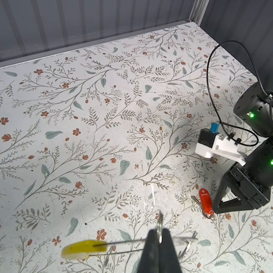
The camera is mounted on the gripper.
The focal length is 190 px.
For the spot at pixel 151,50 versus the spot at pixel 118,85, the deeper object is the spot at pixel 151,50.
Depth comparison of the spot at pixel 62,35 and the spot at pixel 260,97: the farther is the spot at pixel 62,35.
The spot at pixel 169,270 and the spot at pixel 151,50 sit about 62.3cm from each other.
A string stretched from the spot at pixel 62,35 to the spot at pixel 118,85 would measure 21.9cm.
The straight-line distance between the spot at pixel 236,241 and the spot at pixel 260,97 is 26.3cm.
